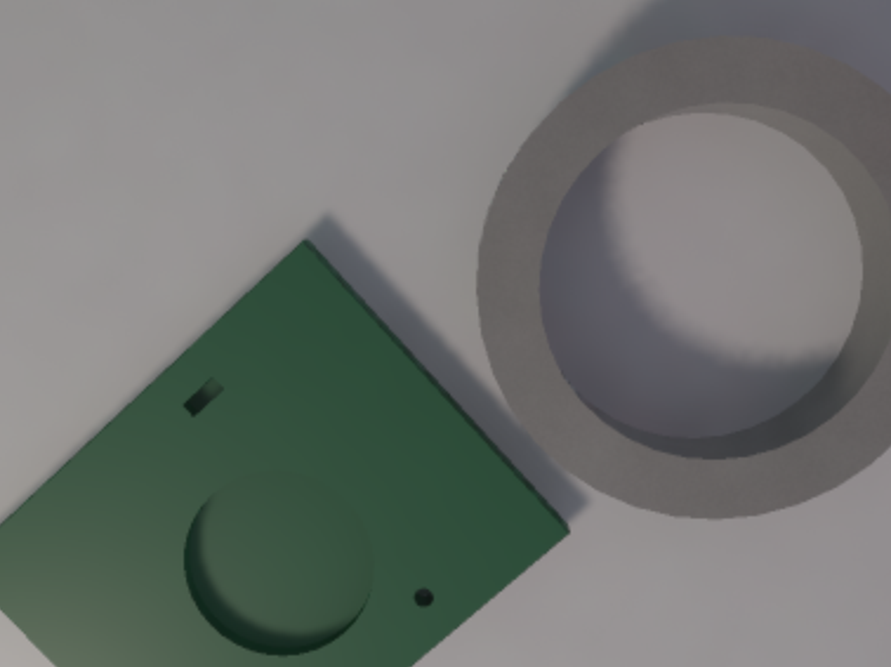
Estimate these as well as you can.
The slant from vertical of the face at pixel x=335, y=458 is 90 deg.
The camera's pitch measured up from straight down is 6 deg.
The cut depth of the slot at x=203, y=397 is 6mm.
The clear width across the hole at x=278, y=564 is 47mm.
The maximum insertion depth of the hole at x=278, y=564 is 6mm.
